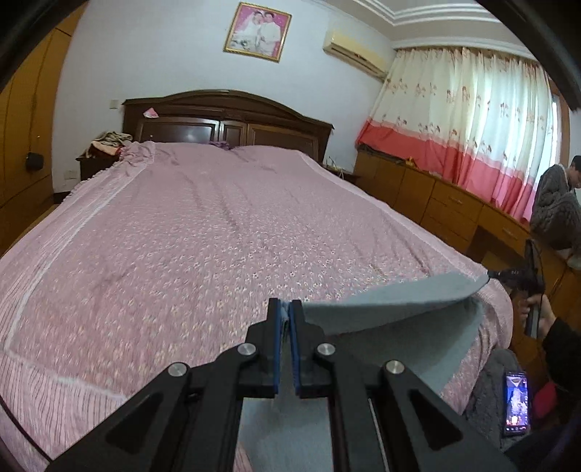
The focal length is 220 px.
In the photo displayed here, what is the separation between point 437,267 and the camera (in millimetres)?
585

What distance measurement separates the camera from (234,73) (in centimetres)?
160.4

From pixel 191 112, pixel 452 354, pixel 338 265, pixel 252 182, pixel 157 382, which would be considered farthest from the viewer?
pixel 191 112

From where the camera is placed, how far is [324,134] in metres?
2.22

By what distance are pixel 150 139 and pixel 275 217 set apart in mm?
1673

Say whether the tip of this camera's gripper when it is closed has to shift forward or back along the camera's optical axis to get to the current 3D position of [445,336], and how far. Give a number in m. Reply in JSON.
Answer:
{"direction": "forward", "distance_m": 0.061}

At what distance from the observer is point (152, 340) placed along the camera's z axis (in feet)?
0.81

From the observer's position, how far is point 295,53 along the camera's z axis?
65.16 inches

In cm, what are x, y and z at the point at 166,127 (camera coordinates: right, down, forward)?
(-102.0, -104.7, 158.8)

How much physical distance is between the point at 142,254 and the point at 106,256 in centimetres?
8.4

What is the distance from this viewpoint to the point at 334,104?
209.8 cm

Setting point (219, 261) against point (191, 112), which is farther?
point (191, 112)

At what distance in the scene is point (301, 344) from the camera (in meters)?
0.08

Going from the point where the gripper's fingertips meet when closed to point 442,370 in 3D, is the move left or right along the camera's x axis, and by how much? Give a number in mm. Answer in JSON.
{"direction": "right", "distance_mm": 179}

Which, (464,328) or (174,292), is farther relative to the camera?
(174,292)

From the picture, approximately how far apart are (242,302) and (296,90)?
2292mm

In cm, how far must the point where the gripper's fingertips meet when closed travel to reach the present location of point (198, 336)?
20.9

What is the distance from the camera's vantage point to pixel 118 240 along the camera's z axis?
0.42 meters

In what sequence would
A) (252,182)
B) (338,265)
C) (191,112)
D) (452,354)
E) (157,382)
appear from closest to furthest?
(157,382), (452,354), (338,265), (252,182), (191,112)

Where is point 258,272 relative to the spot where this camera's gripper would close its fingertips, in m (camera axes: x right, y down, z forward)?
(-0.046, 0.015, 0.303)

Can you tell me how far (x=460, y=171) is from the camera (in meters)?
1.51

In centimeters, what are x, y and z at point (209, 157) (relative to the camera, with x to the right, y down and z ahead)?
(-49.3, -60.5, 138.1)

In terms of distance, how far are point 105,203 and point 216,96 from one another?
1.61 m

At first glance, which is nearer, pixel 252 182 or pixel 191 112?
pixel 252 182

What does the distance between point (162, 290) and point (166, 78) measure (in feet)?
6.83

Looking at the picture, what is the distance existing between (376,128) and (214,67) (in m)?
1.91

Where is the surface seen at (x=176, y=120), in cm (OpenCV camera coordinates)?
(-93.3, -111.7, 159.8)
